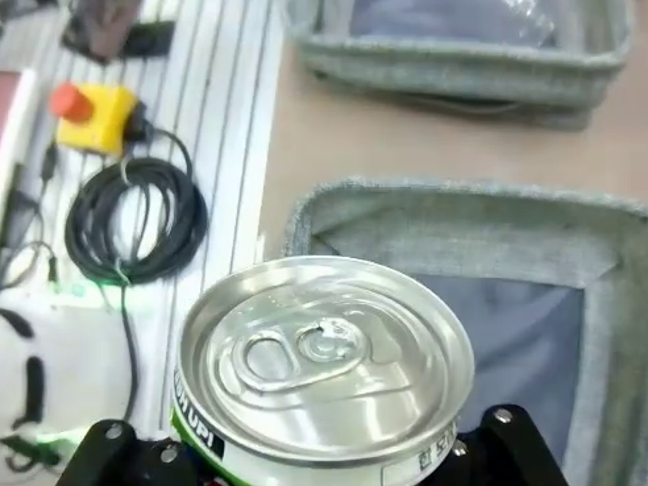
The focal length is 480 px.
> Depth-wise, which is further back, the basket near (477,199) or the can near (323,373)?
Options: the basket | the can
the basket
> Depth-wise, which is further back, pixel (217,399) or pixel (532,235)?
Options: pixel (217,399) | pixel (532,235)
pixel (532,235)
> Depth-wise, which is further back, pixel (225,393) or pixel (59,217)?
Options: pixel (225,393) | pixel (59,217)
pixel (59,217)
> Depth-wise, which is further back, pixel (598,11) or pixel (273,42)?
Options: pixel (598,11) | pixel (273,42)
pixel (273,42)
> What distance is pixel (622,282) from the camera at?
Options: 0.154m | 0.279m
0.279m
